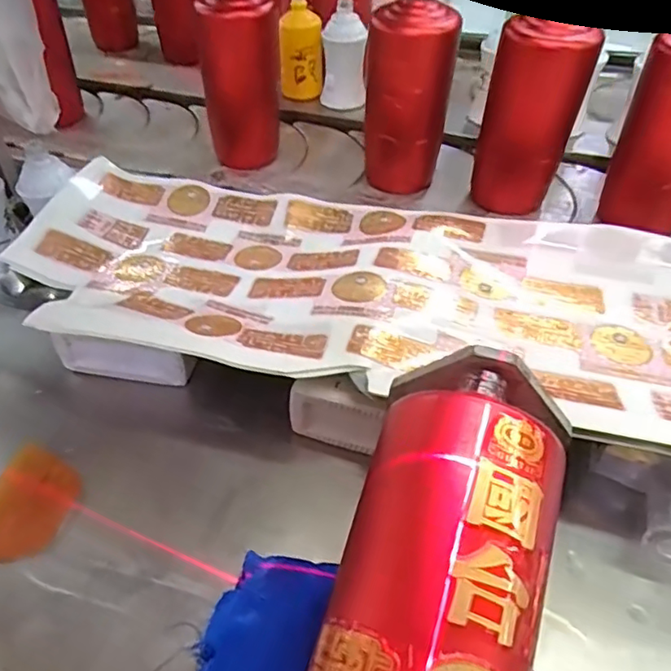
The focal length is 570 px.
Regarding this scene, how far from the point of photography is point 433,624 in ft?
0.666

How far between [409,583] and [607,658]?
16.2 centimetres

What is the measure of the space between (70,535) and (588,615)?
30.9 centimetres

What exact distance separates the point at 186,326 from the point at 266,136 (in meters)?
0.321

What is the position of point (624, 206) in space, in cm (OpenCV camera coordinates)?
(26.6, -11.9, 54.1)

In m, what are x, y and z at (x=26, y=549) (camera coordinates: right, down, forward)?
(-0.188, 0.130, 0.338)

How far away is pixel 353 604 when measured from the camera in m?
0.229

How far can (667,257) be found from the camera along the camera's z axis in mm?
474

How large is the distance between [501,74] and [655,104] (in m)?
0.130

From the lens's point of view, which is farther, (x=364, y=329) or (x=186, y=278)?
(x=186, y=278)

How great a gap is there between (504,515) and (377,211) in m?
0.349

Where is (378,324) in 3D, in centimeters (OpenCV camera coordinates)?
(3.0, -0.8, 40.4)

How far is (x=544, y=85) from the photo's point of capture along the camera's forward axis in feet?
1.647

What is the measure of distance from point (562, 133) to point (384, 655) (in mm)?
482

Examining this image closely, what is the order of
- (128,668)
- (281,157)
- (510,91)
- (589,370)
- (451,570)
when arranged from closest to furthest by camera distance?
(451,570) → (128,668) → (589,370) → (510,91) → (281,157)

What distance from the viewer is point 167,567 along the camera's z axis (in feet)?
1.106

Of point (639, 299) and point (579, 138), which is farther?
point (579, 138)

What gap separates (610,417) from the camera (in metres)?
0.355

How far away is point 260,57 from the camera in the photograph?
57.9 cm

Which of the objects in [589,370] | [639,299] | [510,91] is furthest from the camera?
[510,91]

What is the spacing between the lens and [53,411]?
458 millimetres

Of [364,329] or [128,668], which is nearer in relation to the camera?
[128,668]

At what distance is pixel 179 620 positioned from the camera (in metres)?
0.310
